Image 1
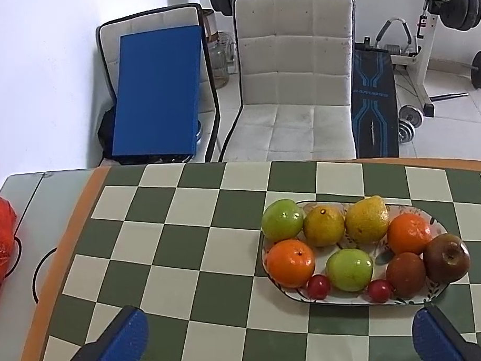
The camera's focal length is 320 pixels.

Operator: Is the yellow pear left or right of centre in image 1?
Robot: Right
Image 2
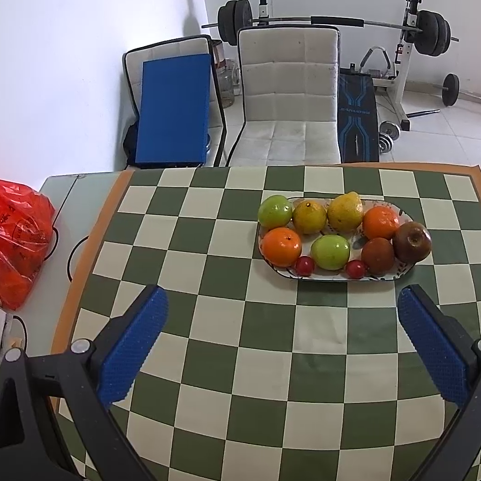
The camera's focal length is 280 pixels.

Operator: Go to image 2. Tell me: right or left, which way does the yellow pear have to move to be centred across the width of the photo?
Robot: Left
